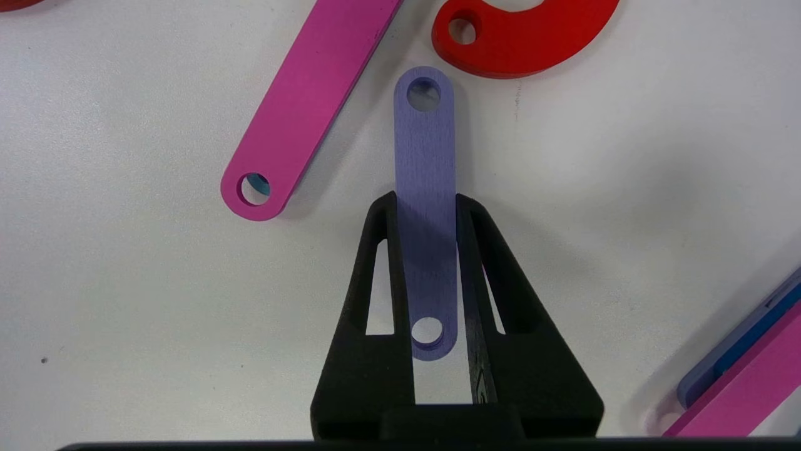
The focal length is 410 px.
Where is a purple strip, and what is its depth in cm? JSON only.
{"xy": [425, 188], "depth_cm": 11.4}
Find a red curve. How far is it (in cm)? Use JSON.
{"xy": [531, 37], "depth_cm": 12.0}
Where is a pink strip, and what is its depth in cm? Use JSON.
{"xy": [306, 106], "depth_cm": 11.5}
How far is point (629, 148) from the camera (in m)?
0.13
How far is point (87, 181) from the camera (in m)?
0.12
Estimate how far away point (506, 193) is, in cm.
13.2
